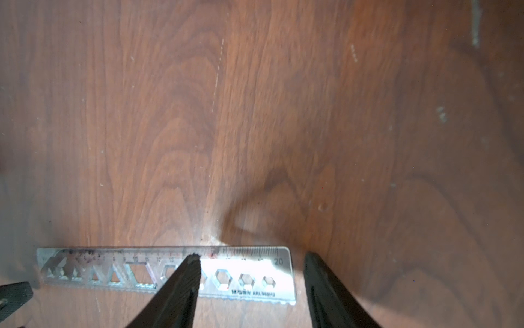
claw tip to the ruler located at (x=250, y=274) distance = 0.014 metres.
